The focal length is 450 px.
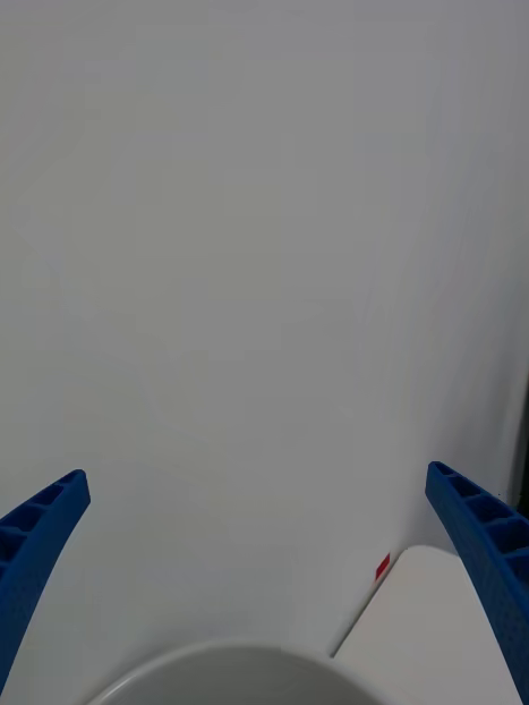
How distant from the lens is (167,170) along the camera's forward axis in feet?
0.718

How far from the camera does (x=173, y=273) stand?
0.232 m

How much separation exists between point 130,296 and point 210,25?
0.144 m

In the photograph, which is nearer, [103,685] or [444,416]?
[103,685]

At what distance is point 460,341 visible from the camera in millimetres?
614

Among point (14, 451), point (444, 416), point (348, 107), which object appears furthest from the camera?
point (444, 416)

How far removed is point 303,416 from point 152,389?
0.151 m

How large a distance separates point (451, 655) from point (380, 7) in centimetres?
61.7

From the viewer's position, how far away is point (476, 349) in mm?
670

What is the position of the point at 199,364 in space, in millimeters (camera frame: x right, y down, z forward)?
(-37, 7, 257)

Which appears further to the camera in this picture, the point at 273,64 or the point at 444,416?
the point at 444,416

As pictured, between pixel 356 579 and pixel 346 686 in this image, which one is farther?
pixel 356 579

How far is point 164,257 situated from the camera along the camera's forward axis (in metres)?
0.226

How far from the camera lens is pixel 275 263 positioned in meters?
0.295

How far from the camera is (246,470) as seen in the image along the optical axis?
307 mm

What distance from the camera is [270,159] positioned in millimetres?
274

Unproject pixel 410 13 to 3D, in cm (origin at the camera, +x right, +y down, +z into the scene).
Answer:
(12.2, -28.5, 37.0)

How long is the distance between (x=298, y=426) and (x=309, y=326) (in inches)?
3.10

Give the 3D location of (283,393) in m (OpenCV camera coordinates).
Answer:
(0.014, 0.030, 0.327)

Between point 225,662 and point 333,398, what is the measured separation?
8.10 inches

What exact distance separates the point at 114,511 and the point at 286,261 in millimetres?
186

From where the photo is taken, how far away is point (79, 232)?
190 mm

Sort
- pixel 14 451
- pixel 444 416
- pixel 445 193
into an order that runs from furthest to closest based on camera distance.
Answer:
pixel 444 416
pixel 445 193
pixel 14 451
